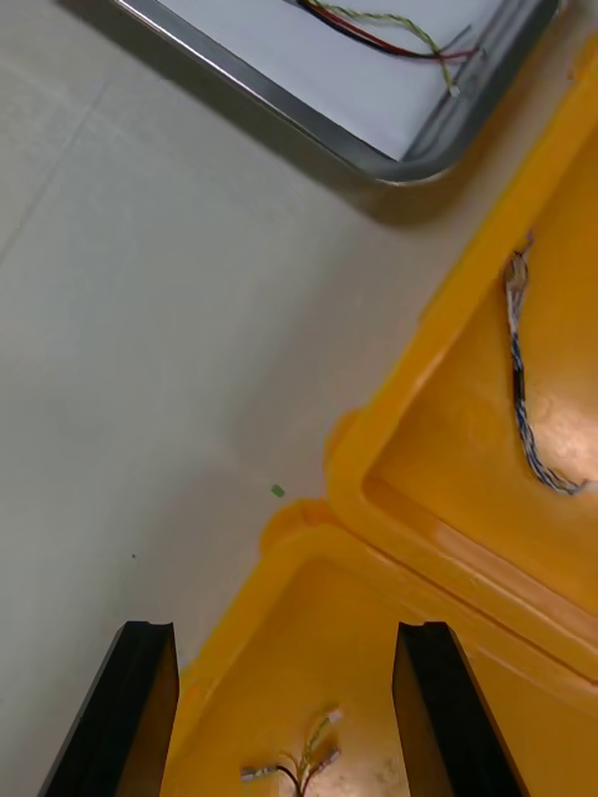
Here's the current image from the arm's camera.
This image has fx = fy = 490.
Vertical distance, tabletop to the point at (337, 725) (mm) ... 0
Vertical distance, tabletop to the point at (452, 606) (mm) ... 64
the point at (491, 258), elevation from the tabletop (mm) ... 66
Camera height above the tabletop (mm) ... 270
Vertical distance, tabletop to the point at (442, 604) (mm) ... 64
